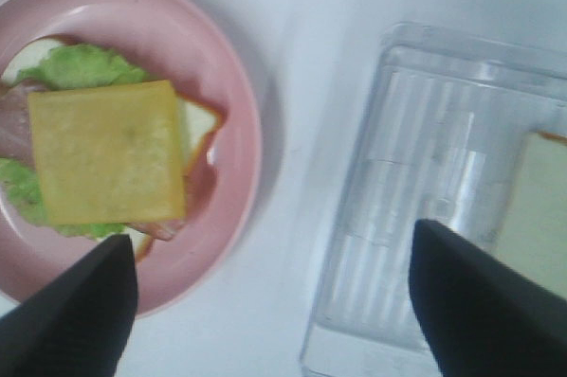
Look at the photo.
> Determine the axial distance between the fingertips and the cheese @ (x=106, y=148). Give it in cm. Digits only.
15.5
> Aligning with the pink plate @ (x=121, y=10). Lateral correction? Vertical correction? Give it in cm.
8.2 to the left / 4.1 up
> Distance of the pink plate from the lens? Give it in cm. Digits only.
28.8
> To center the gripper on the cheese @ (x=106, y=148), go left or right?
left
